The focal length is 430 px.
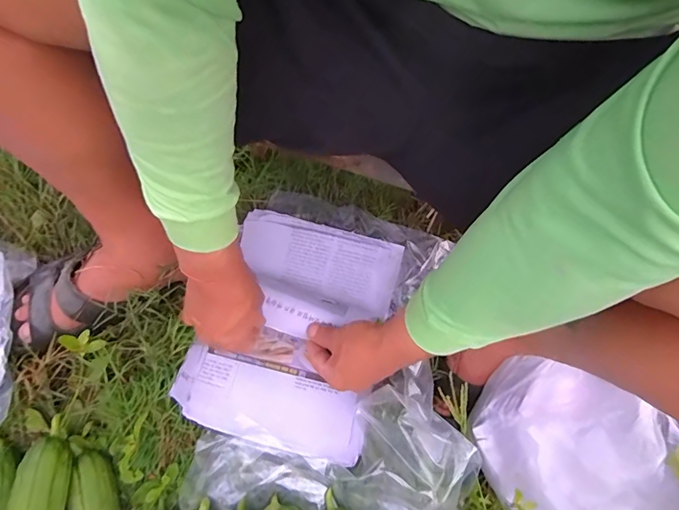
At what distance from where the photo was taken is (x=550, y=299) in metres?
0.272

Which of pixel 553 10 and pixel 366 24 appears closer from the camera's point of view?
pixel 553 10

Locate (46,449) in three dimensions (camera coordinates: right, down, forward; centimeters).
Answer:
(-31.7, 21.0, 46.4)

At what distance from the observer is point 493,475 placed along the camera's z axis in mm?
487

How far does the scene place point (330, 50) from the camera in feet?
1.089

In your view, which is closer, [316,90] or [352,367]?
[316,90]

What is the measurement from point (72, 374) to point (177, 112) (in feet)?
1.350

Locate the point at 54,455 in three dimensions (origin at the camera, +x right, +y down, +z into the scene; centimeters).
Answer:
(-30.7, 21.6, 46.3)

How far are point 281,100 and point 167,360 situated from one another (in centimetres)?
33.3

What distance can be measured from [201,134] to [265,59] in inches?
3.25

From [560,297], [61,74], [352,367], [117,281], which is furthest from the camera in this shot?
[117,281]

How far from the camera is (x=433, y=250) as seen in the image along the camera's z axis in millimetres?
565

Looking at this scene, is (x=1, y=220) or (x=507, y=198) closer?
(x=507, y=198)

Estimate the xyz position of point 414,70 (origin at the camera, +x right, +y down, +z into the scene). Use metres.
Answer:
(0.058, -0.141, 0.330)

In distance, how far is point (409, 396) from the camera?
1.504 ft

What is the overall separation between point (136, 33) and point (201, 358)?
0.397 m

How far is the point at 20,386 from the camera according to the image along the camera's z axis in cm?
52.1

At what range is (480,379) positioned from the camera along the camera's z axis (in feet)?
1.662

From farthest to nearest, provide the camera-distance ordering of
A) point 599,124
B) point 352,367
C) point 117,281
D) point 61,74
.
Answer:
point 117,281 > point 352,367 > point 61,74 > point 599,124

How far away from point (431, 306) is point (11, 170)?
59.9 centimetres

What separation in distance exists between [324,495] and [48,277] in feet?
1.452

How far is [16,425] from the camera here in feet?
1.737

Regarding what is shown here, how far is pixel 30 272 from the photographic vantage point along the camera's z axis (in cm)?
58.1
